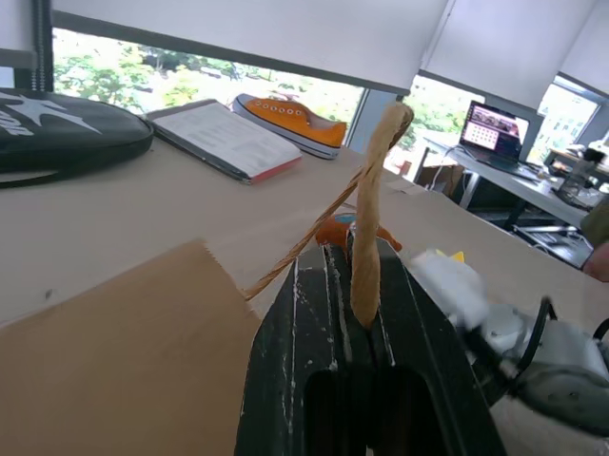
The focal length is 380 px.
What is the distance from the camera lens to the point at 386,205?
64.1 centimetres

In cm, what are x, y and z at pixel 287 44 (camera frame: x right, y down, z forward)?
(-4.8, -48.9, 98.9)

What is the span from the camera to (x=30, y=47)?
58.9cm

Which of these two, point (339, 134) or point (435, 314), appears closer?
point (435, 314)

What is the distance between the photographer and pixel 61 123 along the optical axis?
0.453 meters

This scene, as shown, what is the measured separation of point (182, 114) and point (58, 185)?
266 millimetres

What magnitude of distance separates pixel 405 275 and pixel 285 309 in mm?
23

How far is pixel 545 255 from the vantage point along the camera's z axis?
0.675 m

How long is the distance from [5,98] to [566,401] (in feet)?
2.102

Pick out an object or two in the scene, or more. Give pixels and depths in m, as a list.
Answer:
- handle (366, 238): 0.068 m

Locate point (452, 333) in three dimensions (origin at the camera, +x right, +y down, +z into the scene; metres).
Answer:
(0.024, 0.017, 0.060)

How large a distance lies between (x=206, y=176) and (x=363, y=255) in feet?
1.624

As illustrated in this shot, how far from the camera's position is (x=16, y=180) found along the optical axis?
37.9cm

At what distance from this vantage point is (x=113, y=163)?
18.69 inches

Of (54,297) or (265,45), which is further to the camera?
(265,45)

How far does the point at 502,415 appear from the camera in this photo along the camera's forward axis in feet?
0.971

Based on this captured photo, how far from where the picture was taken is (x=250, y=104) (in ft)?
2.557

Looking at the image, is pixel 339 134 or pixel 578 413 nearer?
pixel 578 413
